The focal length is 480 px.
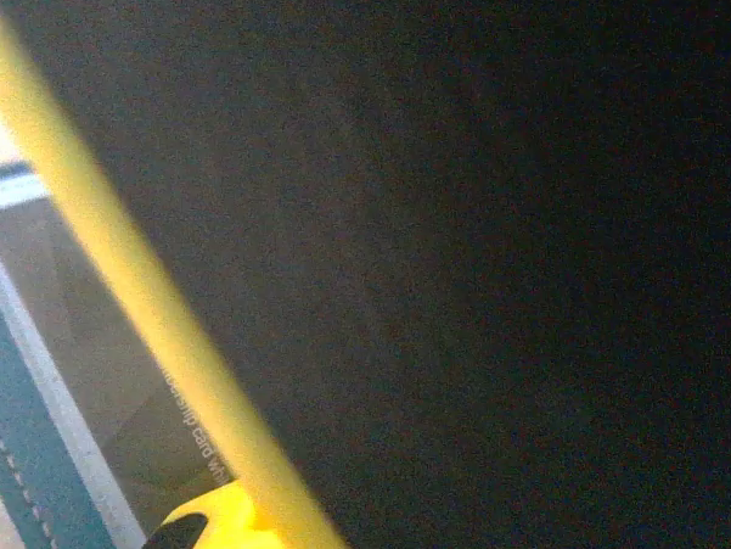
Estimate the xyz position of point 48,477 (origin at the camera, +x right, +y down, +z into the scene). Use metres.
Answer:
(-0.051, 0.033, 0.075)

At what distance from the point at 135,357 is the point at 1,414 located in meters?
0.021

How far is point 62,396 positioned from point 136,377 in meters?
0.012

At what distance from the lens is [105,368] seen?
3.21 inches

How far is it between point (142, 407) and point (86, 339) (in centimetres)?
1.5

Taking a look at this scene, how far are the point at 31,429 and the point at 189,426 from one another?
0.96 inches

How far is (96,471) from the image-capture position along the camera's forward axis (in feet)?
0.256

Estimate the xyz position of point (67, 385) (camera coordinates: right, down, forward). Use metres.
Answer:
(-0.050, 0.019, 0.079)

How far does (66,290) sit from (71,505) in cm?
3.5

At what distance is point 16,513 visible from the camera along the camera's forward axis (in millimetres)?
72

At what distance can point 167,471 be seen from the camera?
0.082 m

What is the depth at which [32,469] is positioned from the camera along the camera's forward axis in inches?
2.92

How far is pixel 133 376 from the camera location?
83 millimetres

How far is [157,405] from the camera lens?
8.4 cm

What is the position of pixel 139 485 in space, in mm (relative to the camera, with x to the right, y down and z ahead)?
(-39, 36, 80)

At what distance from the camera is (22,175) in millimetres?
80

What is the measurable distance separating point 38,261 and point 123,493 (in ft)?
0.137

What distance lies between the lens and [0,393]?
0.074 metres
